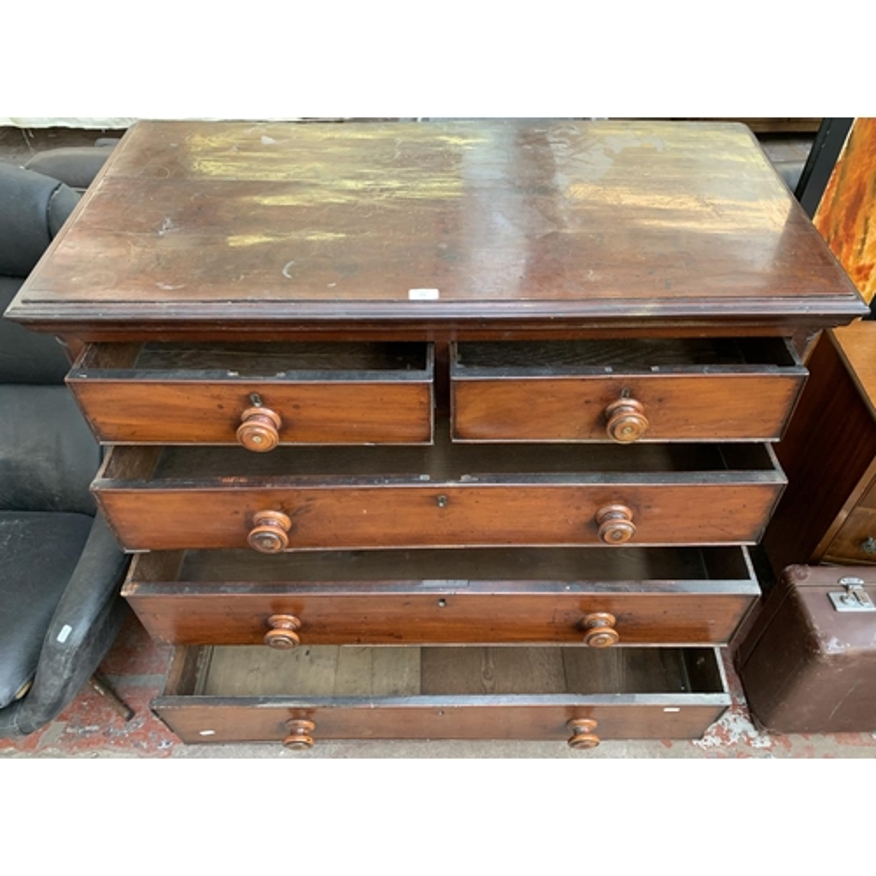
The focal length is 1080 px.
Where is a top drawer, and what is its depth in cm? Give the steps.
Position in the image: (256, 395)
Opposite edges: (70, 388), (431, 395)
Size in the image = sqrt((431 - 70)**2 + (395 - 388)**2) = 361 px
Physical size ~ 50.5 cm
Distance = focal length * physical size / size in the image = 1080 * 50.5 / 361 = 151.1 cm
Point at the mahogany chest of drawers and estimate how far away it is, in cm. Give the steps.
Position in the image: (442, 416)
Opposite edges: (84, 409), (785, 423)
Size in the image = sqrt((785 - 84)**2 + (423 - 409)**2) = 701 px
Physical size ~ 105.1 cm
Distance = focal length * physical size / size in the image = 1080 * 105.1 / 701 = 161.9 cm
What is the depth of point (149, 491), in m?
1.585
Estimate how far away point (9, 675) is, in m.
1.815
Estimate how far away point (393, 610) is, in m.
1.766
